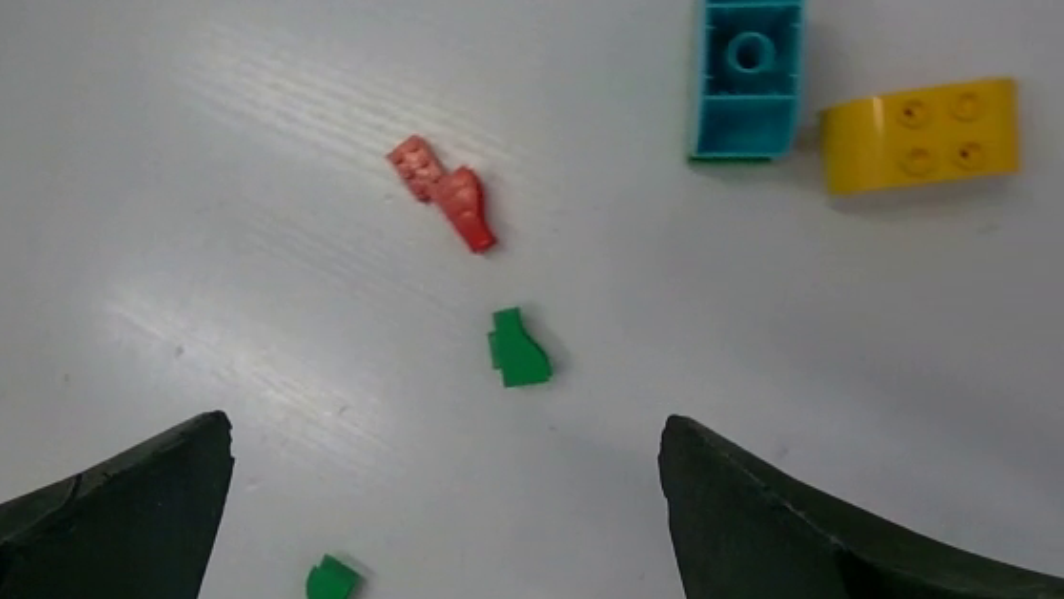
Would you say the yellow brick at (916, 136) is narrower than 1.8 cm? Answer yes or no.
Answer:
No
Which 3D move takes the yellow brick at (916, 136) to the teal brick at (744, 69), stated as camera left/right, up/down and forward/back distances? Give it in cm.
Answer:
5.5 cm to the left, 2.5 cm up and 0.9 cm forward
